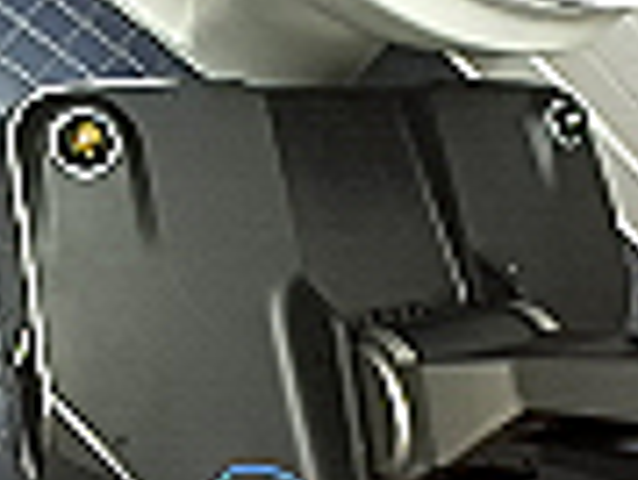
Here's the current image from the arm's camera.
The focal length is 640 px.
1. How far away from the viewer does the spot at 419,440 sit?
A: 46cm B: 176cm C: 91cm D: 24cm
A
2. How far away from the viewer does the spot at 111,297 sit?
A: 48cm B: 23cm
A
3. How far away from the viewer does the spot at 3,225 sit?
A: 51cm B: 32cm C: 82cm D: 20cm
A
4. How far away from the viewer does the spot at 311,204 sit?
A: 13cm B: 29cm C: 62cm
C
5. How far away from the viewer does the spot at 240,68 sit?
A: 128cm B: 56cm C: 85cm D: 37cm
C
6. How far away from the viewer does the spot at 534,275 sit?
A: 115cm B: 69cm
B
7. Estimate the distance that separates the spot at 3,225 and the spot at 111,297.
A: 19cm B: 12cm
B
